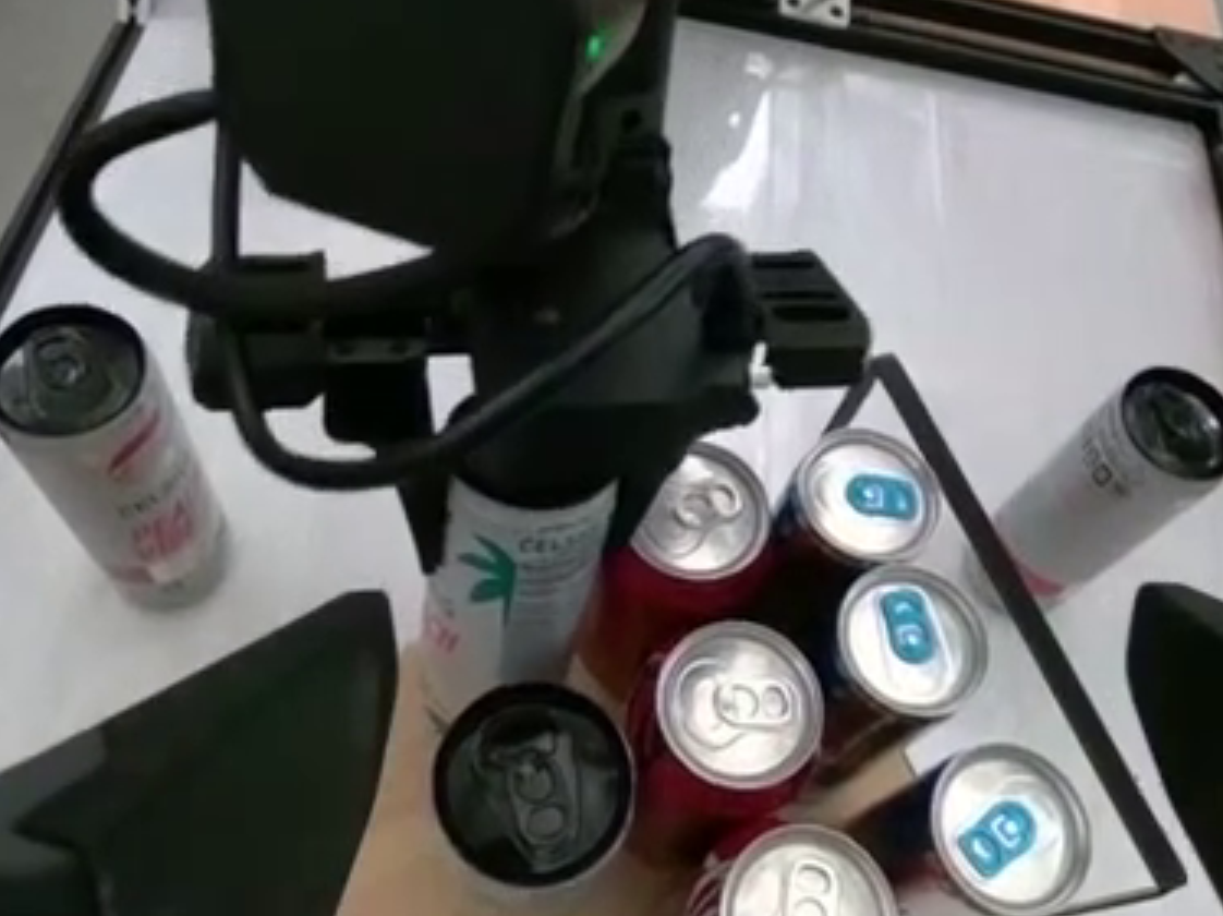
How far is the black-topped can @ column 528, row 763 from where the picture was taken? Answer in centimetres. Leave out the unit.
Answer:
28.9
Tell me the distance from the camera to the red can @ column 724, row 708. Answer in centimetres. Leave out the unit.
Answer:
33.7
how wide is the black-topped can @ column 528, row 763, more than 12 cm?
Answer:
No
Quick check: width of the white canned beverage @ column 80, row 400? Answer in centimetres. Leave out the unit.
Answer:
5.3
